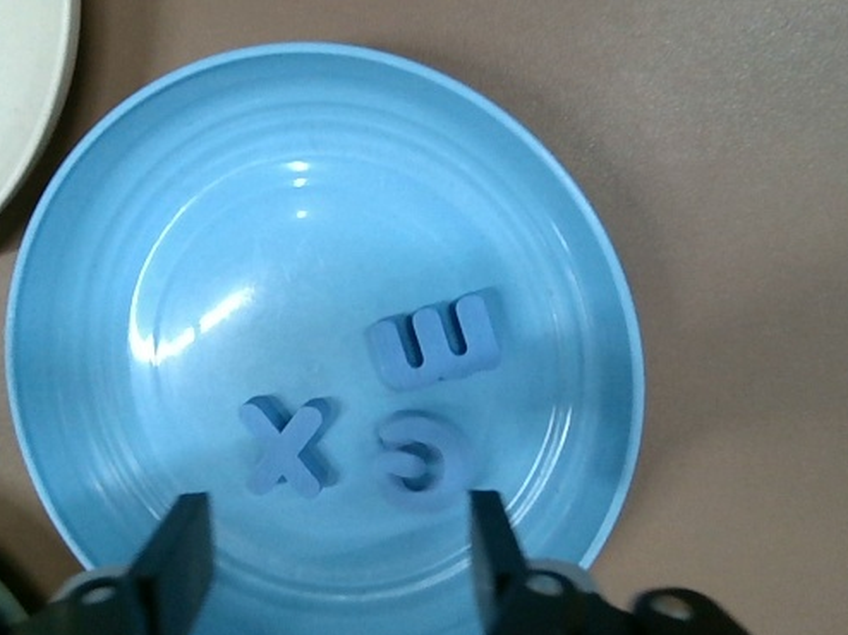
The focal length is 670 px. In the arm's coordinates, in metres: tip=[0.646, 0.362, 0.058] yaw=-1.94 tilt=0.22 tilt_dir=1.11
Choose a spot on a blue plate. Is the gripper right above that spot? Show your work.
Blue plate: pixel (316, 294)
Spot straight below the gripper: (384, 443)
Gap right in the image ≈ -0.023 m
Gap up in the image ≈ 0.048 m
Image right, in the arm's axes = (cos(yaw), sin(yaw)) = (cos(-1.94), sin(-1.94)) = (-0.361, -0.933)
Image up, in the arm's axes = (-sin(yaw), cos(yaw)) = (0.933, -0.361)
Move = gap right × image right + gap up × image up = -0.023 × (-0.361, -0.933) + 0.048 × (0.933, -0.361) = (0.053, 0.004) m
Goal = tip + move = (0.646, 0.362) + (0.053, 0.004) = (0.699, 0.366) m
Length of the move = √(0.053² + 0.004²) = 0.053 m
Lined up (within 0.02 m)? 0.053 ≥ 0.02, so no
